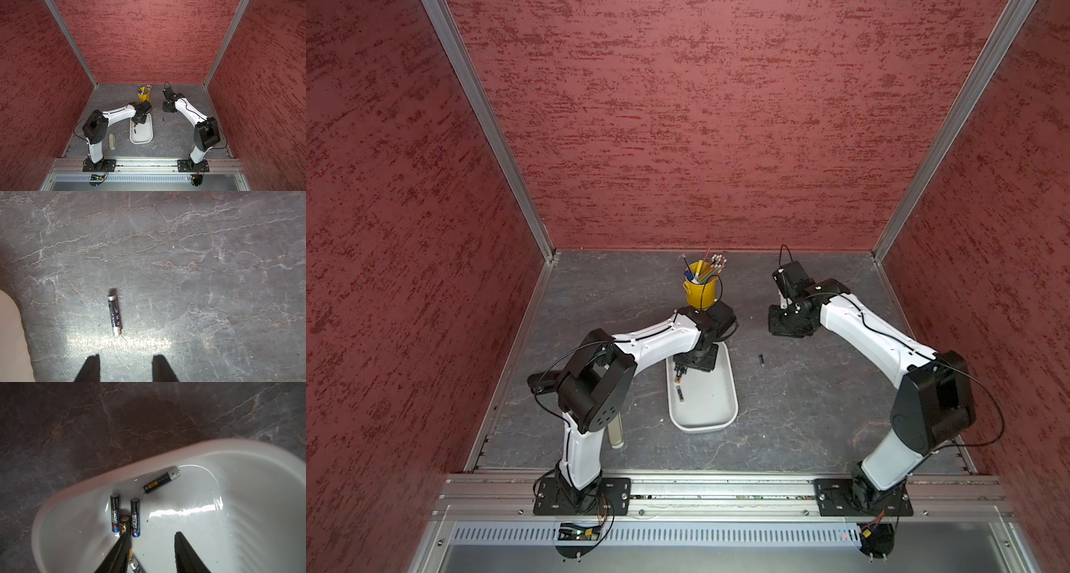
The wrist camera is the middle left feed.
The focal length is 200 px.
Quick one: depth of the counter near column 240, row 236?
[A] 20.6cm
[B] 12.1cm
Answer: [A]
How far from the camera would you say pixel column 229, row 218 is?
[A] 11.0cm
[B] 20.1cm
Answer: [B]
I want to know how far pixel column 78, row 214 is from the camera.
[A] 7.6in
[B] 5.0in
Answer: [A]
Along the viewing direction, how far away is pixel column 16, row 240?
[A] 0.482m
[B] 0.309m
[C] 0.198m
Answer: [C]
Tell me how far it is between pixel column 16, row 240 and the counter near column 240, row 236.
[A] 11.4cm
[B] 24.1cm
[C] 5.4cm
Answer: [B]
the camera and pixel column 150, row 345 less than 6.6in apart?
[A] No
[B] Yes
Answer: [A]
